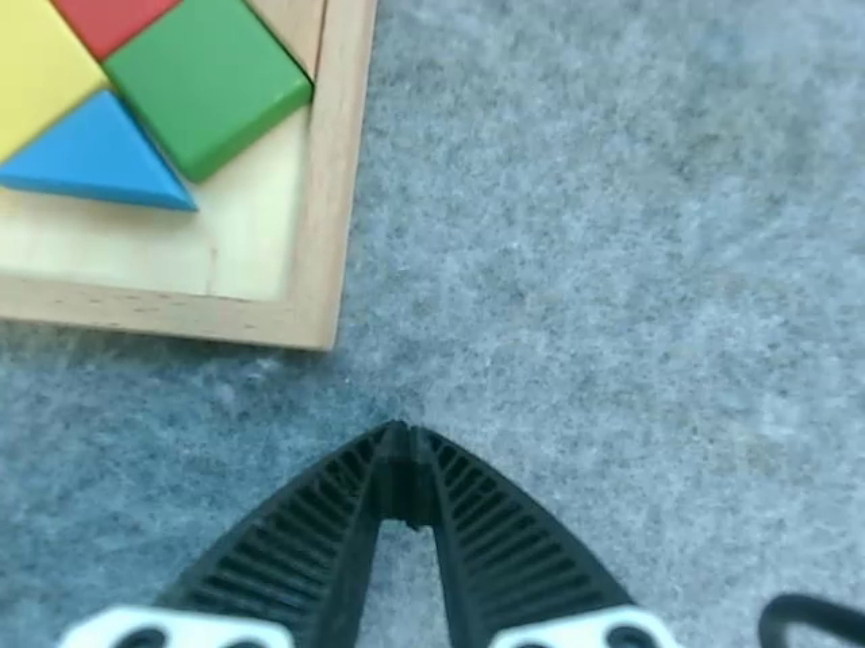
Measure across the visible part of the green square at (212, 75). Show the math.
Physical span: about 3.5 cm
Opposite edges: (147, 125), (270, 32)
Span in the image = sqrt((270 - 147)^2 + (125 - 32)^2) = 154 px
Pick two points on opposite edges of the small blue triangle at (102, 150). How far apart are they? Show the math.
Physical span: about 2.4 cm
Opposite edges: (97, 198), (110, 94)
Span in the image = sqrt((110 - 97)^2 + (198 - 94)^2) = 105 px
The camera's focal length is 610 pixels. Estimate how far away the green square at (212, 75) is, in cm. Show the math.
Distance from the camera = focal length * physical span / span in the image = 610 * 3.5 / 154 = 13.9 cm
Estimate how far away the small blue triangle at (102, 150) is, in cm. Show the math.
Distance from the camera = focal length * physical span / span in the image = 610 * 2.4 / 105 = 13.9 cm
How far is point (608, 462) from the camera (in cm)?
13.3
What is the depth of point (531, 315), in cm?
13.9
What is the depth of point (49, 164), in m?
0.136
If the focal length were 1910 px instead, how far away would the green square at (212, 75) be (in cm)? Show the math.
Distance from the camera = focal length * physical span / span in the image = 1910 * 3.5 / 154 = 43.4 cm
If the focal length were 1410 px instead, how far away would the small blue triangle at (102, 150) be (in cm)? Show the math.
Distance from the camera = focal length * physical span / span in the image = 1410 * 2.4 / 105 = 32.2 cm
